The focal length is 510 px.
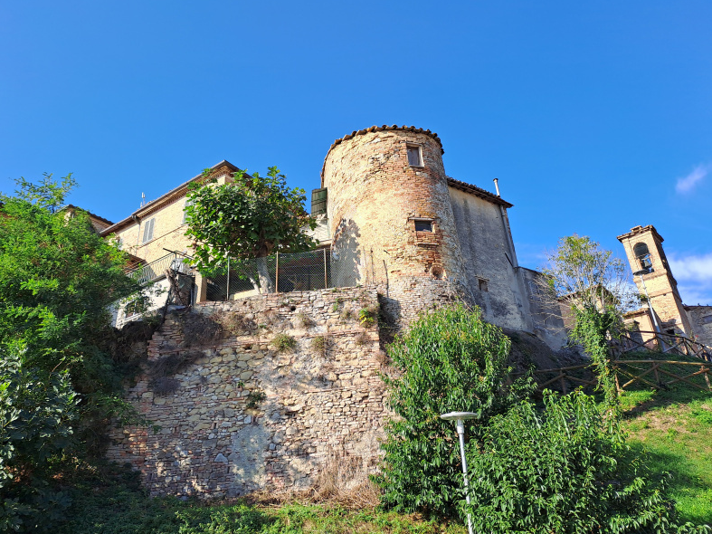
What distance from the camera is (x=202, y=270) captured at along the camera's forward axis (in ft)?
57.8

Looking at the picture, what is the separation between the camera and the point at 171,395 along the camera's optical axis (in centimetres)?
1406

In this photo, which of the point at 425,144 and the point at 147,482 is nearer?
the point at 147,482

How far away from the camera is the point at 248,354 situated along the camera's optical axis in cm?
1465

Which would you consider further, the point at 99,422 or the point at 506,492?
the point at 99,422

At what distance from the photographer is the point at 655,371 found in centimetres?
1640

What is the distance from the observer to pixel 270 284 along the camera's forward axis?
16.8 meters

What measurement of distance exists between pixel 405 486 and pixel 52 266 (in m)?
10.6

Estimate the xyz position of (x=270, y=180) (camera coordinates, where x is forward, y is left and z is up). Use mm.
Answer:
(19204, 3233, 3252)

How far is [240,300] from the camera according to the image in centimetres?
1556

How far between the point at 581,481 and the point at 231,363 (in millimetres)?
9346

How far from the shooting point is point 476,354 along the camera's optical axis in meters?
12.0

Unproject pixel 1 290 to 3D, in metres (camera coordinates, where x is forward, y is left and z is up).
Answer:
(12.69, 8.83, -0.57)

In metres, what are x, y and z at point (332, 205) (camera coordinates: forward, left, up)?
(19.31, 0.89, 2.34)

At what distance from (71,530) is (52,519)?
44 cm

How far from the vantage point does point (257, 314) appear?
50.1 feet

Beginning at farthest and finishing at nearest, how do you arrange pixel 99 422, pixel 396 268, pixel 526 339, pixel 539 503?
pixel 526 339 → pixel 396 268 → pixel 99 422 → pixel 539 503

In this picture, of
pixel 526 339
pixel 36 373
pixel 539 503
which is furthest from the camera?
pixel 526 339

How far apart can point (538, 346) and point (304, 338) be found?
399 inches

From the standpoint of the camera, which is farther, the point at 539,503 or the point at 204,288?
the point at 204,288

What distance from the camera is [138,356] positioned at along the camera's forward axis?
14.7 m

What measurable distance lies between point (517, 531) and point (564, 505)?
0.95 m

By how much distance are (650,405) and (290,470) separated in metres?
10.9
